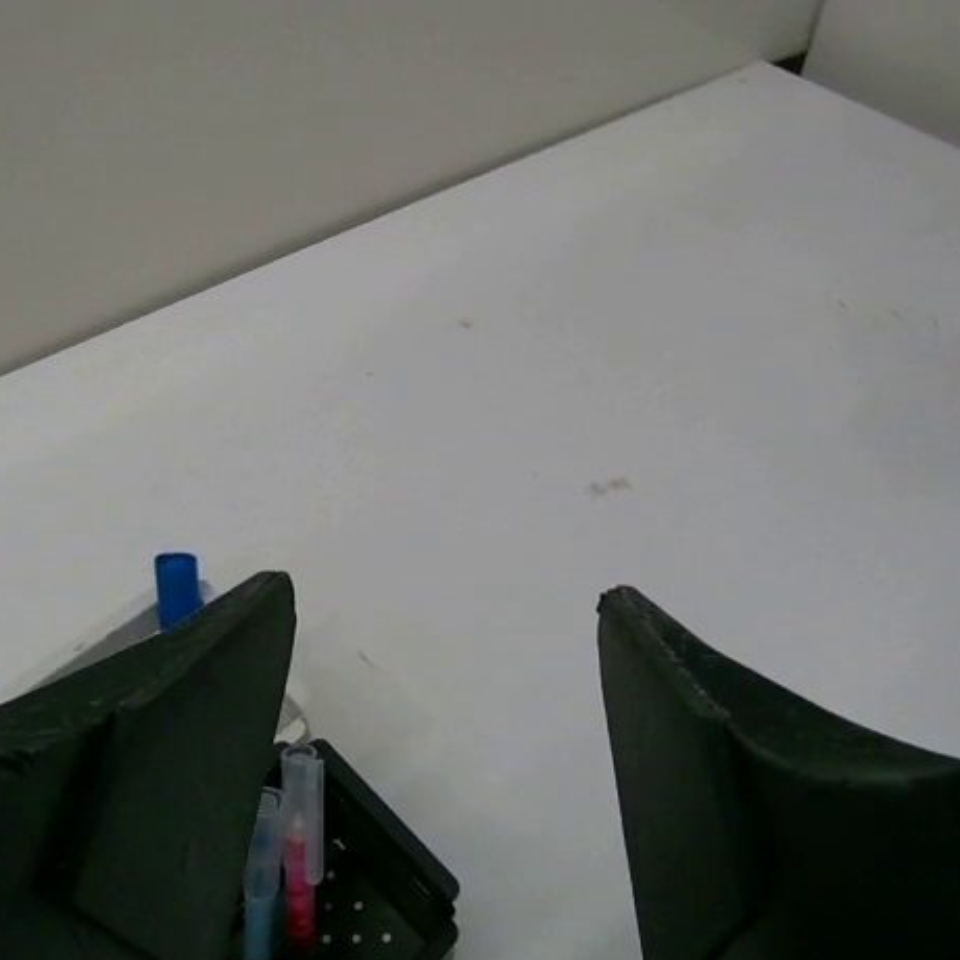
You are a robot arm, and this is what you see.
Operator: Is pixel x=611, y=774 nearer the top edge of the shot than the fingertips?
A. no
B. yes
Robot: A
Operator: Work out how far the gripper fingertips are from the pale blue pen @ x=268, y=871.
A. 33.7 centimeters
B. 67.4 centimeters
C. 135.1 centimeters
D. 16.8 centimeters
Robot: D
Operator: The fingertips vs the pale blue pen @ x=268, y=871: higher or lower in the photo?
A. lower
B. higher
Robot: B
